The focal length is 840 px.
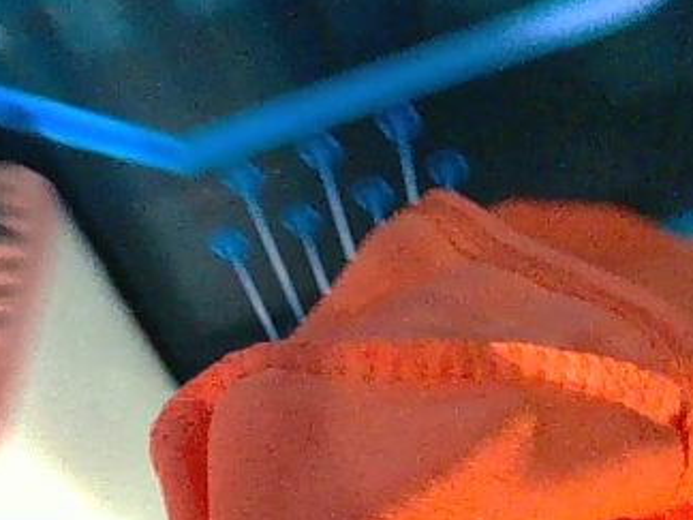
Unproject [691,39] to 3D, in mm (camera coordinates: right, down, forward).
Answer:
(145, -92, 392)

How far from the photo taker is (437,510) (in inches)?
4.56

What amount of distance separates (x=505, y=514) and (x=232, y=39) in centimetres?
24.9

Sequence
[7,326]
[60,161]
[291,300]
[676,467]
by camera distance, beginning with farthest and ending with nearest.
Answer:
[291,300]
[60,161]
[7,326]
[676,467]

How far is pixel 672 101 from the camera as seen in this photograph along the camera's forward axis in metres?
0.42

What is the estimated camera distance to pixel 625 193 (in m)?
0.46

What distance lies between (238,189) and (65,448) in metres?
0.16

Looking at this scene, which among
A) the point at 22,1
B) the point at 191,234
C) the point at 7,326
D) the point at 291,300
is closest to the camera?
the point at 7,326

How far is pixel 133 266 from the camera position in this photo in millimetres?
405

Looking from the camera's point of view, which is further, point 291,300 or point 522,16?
point 291,300

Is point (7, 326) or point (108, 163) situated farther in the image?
point (108, 163)

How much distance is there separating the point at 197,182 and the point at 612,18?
18.5cm

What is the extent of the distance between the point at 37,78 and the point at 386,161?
6.30 inches

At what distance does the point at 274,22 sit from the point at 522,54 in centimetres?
11.0

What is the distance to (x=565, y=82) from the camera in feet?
1.28

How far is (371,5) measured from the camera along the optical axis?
1.100ft

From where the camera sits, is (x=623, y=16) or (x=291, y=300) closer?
(x=623, y=16)

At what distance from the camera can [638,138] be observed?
431mm

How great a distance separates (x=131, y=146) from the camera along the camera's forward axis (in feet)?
1.16

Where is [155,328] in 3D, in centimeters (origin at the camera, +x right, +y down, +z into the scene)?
(-10.3, 3.7, 44.3)

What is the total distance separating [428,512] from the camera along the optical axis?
115 mm

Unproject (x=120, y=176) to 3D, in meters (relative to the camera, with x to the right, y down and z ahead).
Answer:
(-0.099, -0.036, 0.363)

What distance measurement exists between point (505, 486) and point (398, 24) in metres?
0.26
